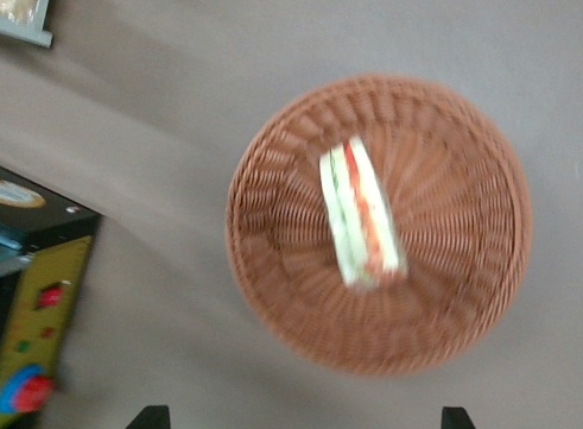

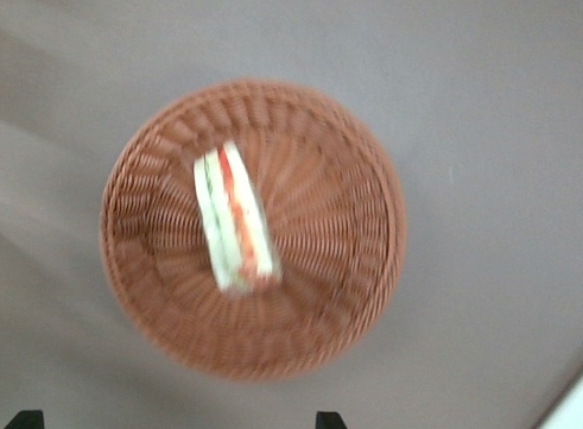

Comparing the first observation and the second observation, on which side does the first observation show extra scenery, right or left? left
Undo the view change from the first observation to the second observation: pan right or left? left
